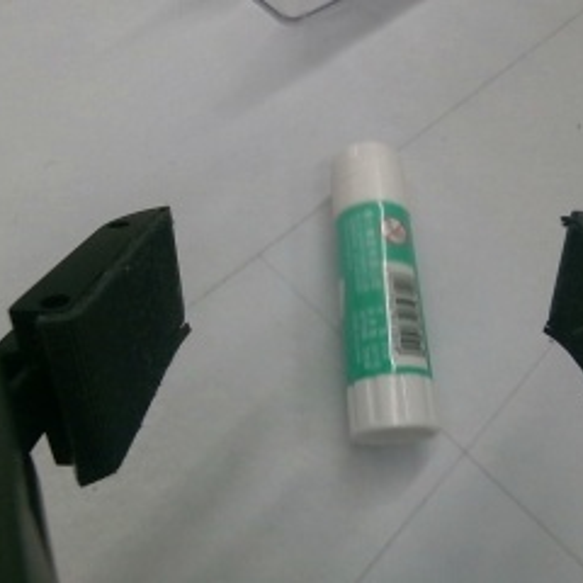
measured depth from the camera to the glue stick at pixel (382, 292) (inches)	6.0
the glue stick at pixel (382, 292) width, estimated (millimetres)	23
